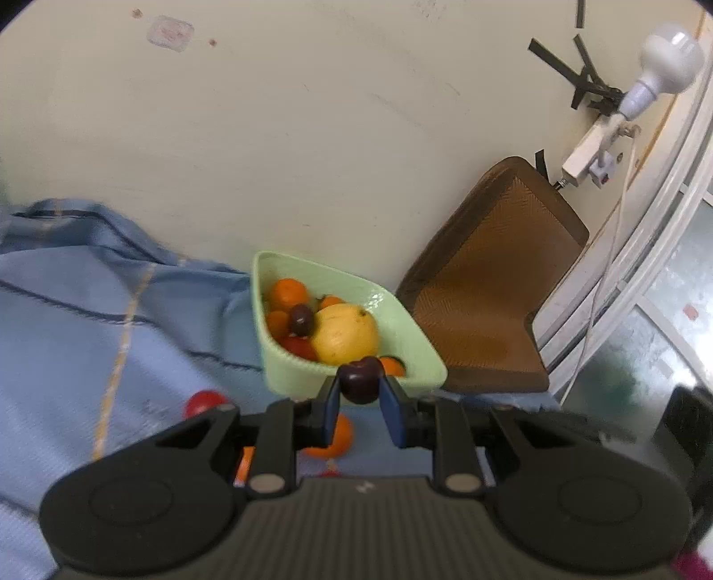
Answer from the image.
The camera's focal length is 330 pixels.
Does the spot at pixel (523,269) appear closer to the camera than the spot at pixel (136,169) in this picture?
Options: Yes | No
No
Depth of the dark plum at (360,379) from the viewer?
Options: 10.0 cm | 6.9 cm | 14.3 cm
14.3 cm
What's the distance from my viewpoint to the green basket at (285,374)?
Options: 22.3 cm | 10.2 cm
22.3 cm
